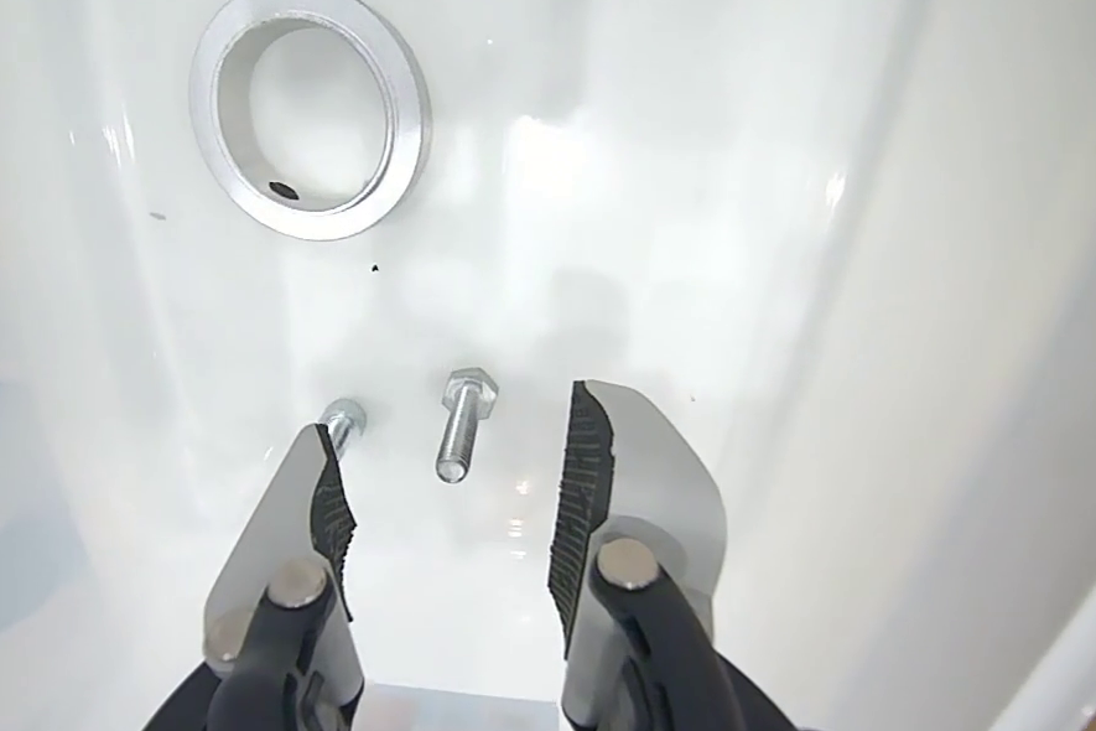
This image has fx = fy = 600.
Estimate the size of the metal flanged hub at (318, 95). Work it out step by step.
Physical span ≈ 4.9 cm
Edges: (226, 189), (389, 25)
Span in pixels = √((389 - 226)² + (189 - 25)²) = 231 px
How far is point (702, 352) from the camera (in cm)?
15.6
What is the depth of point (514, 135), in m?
0.13
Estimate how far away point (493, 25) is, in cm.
12.3
